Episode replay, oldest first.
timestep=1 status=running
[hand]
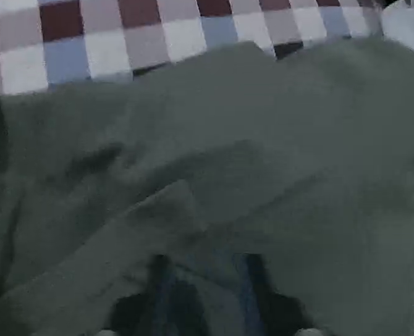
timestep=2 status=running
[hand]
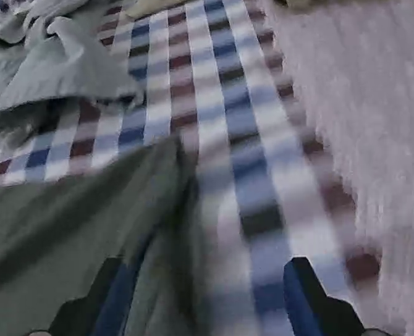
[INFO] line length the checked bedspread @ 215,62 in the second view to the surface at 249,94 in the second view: 71 mm.
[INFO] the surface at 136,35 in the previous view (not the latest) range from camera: 205 mm.
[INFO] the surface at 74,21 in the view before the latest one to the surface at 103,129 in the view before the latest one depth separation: 48 mm.
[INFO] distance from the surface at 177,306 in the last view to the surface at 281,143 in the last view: 130 mm.
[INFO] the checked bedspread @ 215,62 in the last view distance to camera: 372 mm.
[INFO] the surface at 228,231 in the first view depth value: 128 mm.
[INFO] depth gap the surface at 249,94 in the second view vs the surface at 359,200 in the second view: 122 mm.
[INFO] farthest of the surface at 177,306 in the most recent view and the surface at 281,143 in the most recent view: The surface at 281,143 in the most recent view.
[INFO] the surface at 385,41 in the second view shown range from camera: 322 mm.
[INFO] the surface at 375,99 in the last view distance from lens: 268 mm.
